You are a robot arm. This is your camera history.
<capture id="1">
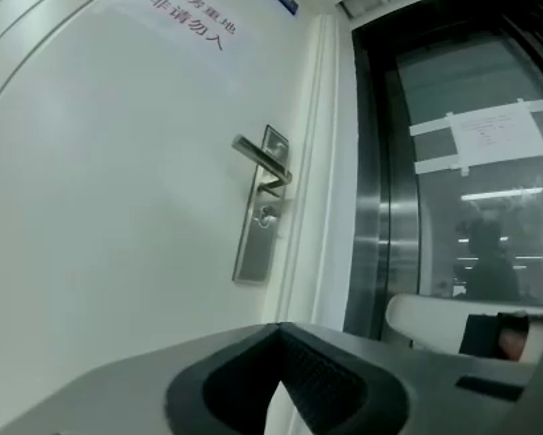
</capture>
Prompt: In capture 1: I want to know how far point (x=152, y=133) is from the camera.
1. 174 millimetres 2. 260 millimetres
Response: 2. 260 millimetres

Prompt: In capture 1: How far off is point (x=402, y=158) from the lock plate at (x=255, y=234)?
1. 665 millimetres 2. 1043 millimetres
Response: 1. 665 millimetres

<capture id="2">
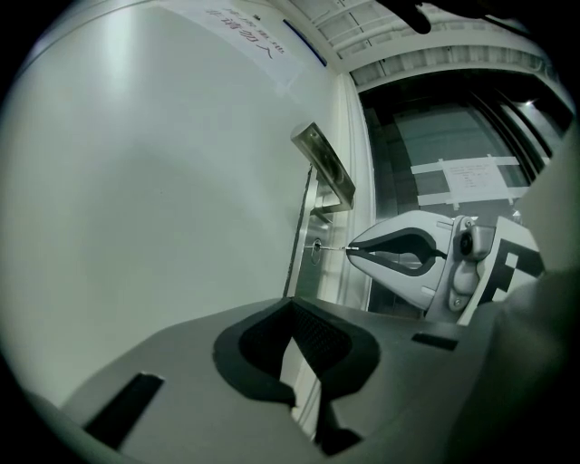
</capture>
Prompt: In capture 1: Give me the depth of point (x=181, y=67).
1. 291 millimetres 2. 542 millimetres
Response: 1. 291 millimetres

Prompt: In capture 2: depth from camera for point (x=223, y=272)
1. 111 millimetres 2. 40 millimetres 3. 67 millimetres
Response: 1. 111 millimetres

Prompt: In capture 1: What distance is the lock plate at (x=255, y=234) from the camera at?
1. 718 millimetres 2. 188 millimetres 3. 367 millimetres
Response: 3. 367 millimetres

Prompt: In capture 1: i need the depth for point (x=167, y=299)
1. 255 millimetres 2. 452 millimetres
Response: 1. 255 millimetres

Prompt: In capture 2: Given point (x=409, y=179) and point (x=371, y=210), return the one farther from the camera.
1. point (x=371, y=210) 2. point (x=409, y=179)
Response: 2. point (x=409, y=179)

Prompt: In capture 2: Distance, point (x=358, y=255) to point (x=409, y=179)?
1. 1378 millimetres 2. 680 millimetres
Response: 2. 680 millimetres

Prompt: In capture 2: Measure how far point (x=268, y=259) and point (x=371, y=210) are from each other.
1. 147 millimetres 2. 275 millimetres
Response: 2. 275 millimetres

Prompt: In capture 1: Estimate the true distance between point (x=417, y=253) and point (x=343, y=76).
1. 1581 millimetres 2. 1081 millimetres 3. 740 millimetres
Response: 3. 740 millimetres

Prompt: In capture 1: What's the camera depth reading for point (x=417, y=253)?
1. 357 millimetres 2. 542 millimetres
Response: 2. 542 millimetres

